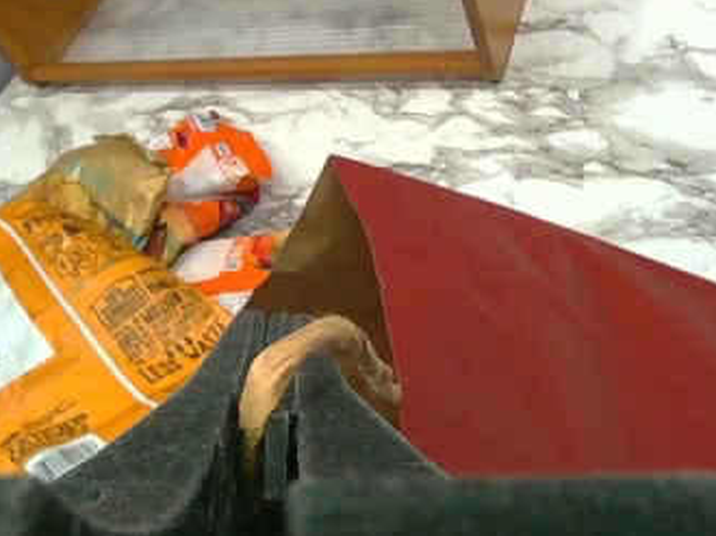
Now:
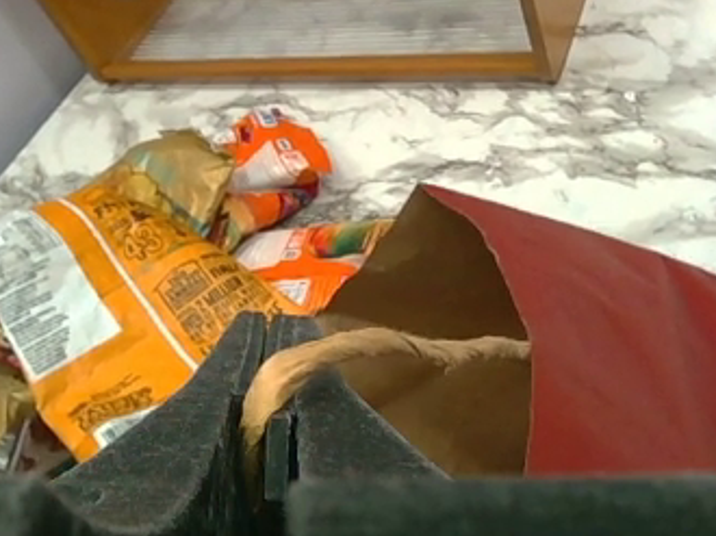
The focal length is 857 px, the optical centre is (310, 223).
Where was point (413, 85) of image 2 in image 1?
[354, 85]
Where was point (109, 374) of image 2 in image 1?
[42, 400]
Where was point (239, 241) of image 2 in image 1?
[178, 253]
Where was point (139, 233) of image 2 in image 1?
[72, 248]
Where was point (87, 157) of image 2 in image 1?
[18, 164]
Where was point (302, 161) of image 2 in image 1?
[242, 167]
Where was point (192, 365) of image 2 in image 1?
[132, 386]
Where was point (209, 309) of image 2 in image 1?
[147, 327]
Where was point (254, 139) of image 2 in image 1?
[192, 144]
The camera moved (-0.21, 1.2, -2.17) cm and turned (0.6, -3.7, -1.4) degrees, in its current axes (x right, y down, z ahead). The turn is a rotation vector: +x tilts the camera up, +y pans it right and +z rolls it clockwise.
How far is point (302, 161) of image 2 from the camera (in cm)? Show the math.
In image 1: (242, 167)
Lens distortion: small
Corrected for the turn = (242, 167) rotated by (-0.6, 3.7, 1.4) degrees = (299, 175)
Parallax in y = 175 - 161 = 14 px
Pixels from centre = 175 - 223 = -48 px
Depth = (focal length * move down - pixels from centre * move ahead) / parallax = (857 * 1.2 - (-48) * (-2.17)) / 14 = (1028.4 - 104.16) / 14 = 924.24 / 14 = 66.0 cm
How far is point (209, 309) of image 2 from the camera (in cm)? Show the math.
In image 1: (147, 327)
Lens distortion: small
Corrected for the turn = (147, 327) rotated by (-0.6, 3.7, 1.4) degrees = (201, 332)
Parallax in y = 332 - 309 = 23 px
Pixels from centre = 332 - 223 = 109 px
Depth = (focal length * move down - pixels from centre * move ahead) / parallax = (857 * 1.2 - 109 * (-2.17)) / 23 = (1028.4 - (-236.53)) / 23 = 1264.93 / 23 = 55.0 cm
